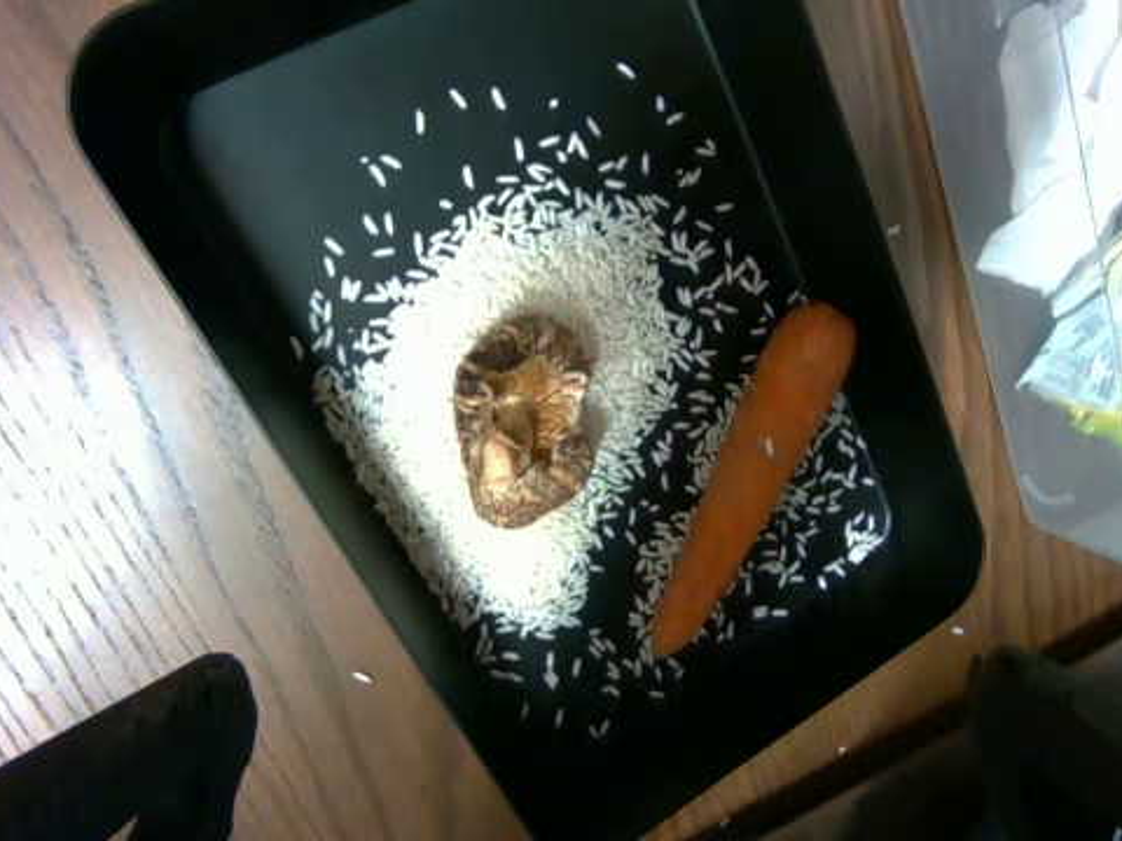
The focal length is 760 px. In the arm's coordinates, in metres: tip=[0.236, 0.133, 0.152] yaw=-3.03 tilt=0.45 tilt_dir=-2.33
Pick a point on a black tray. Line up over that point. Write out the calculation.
Black tray: at (730, 50)
Where the gripper would land: (438, 446)
Offset right in the image ~ 0.096 m
Offset up in the image ~ 0.127 m
Image right, in the arm's axes = (cos(yaw), sin(yaw)) = (cos(-3.03), sin(-3.03)) = (-0.994, -0.111)
Image up, in the arm's axes = (-sin(yaw), cos(yaw)) = (0.111, -0.994)
Move = offset right * image right + offset up * image up = 0.096 * (-0.994, -0.111) + 0.127 * (0.111, -0.994) = (-0.081, -0.137) m
New position = tip + move = (0.236, 0.133) + (-0.081, -0.137) = (0.155, -0.004) m
Length of the move = sqrt((-0.081)**2 + (-0.137)**2) = 0.159 m
Already lined up (within 0.02 m)? 0.159 >= 0.02, so no
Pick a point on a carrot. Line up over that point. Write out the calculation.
Carrot: at (807, 353)
Where the gripper would land: (438, 446)
Offset right in the image ~ 0.117 m
Offset up in the image ~ 0.029 m
Image right, in the arm's axes = (cos(yaw), sin(yaw)) = (cos(-3.03), sin(-3.03)) = (-0.994, -0.111)
Image up, in the arm's axes = (-sin(yaw), cos(yaw)) = (0.111, -0.994)
Move = offset right * image right + offset up * image up = 0.117 * (-0.994, -0.111) + 0.029 * (0.111, -0.994) = (-0.113, -0.042) m
New position = tip + move = (0.236, 0.133) + (-0.113, -0.042) = (0.123, 0.091) m
Length of the move = sqrt((-0.113)**2 + (-0.042)**2) = 0.121 m
Already lined up (within 0.02 m)? 0.121 >= 0.02, so no
